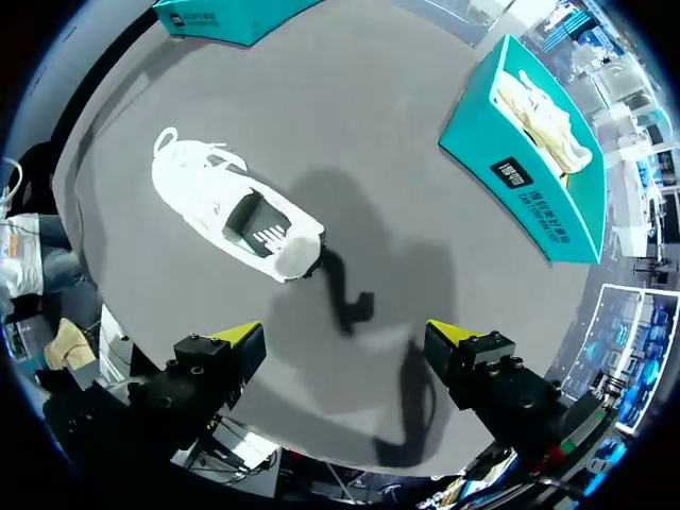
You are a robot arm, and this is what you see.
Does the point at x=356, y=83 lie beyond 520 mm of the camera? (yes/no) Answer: No
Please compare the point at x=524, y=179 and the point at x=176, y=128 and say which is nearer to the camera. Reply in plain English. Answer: Looks like the point at x=524, y=179.
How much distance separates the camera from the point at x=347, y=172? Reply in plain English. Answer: About 304 mm.
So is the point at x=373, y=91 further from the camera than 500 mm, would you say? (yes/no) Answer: No
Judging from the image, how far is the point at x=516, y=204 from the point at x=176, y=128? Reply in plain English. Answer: Best guess: 608 mm.
